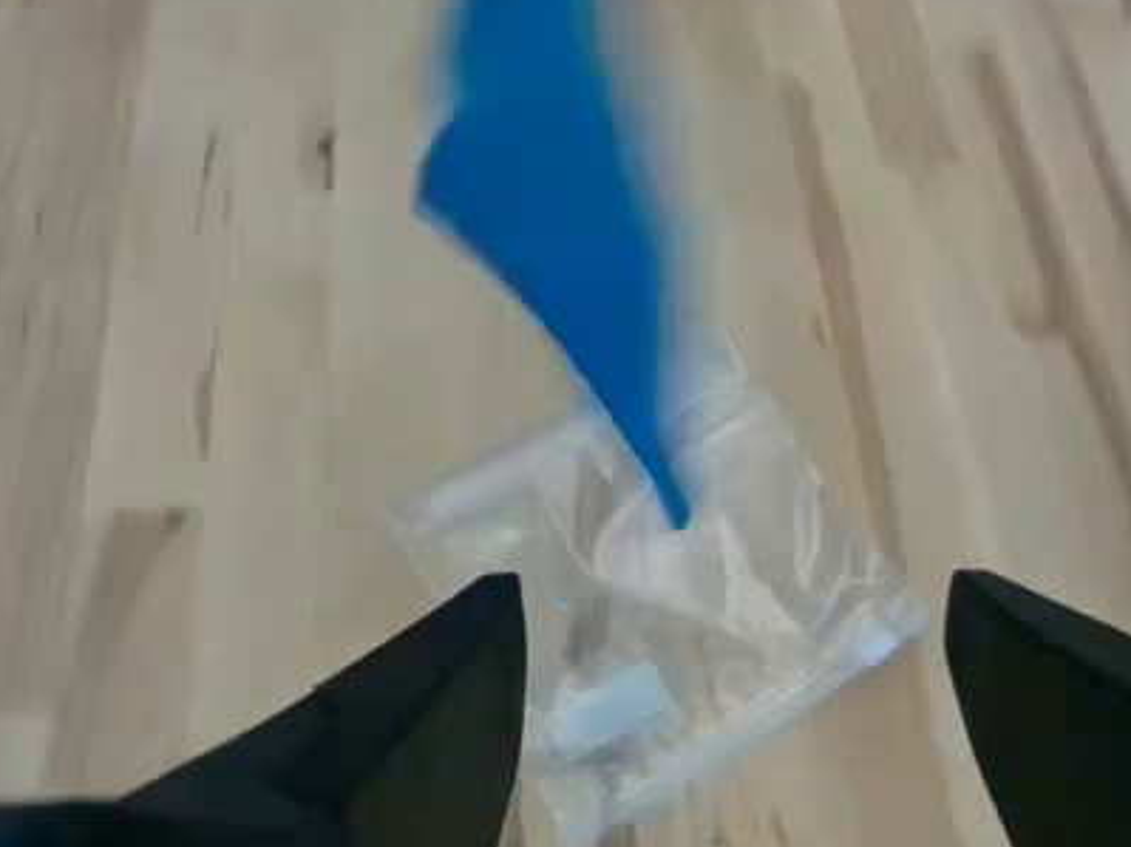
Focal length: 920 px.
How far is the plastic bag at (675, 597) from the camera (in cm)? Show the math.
True size ≈ 14.7 cm
Edge pixels: (576, 416), (753, 740)
Apparent size = √((753 - 576)² + (740 - 416)²) = 369 px
Distance from the camera = focal length × true size / apparent size = 920 × 14.7 / 369 = 36.7 cm
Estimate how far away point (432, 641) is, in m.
0.083
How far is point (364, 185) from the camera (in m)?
0.419
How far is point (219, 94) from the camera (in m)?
0.429
